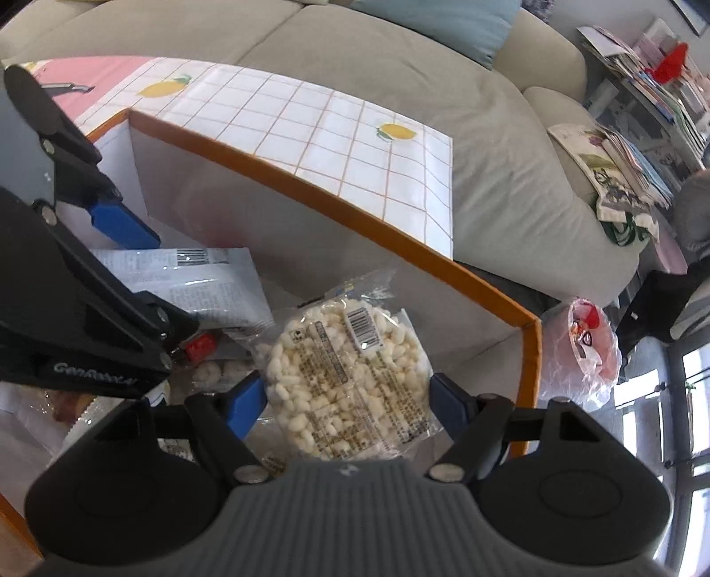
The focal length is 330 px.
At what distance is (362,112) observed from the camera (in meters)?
0.421

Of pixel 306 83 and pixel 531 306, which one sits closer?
pixel 306 83

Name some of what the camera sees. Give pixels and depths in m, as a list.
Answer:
- beige sofa [510, 146]: 0.540 m
- round puffed-rice cracker pack [346, 377]: 0.133 m
- plastic liner [592, 341]: 0.681 m

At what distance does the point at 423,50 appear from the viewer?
2.002ft

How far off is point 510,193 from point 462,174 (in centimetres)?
10.8

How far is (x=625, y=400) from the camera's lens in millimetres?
1245

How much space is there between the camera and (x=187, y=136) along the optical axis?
15.9cm

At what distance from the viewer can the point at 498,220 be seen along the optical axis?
0.603m

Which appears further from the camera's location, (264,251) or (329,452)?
(264,251)

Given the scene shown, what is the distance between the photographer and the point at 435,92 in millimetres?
519

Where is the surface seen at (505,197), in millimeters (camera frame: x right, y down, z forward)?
(296, -196, 568)

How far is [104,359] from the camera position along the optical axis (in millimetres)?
70

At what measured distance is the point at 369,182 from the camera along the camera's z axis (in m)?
0.352

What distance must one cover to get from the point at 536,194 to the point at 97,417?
28.04 inches

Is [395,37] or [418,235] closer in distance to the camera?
[418,235]

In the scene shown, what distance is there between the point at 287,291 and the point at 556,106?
106.2 centimetres

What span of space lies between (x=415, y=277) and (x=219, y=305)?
0.365 ft

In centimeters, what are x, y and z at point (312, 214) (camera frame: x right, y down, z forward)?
(-2.1, -4.7, 17.8)
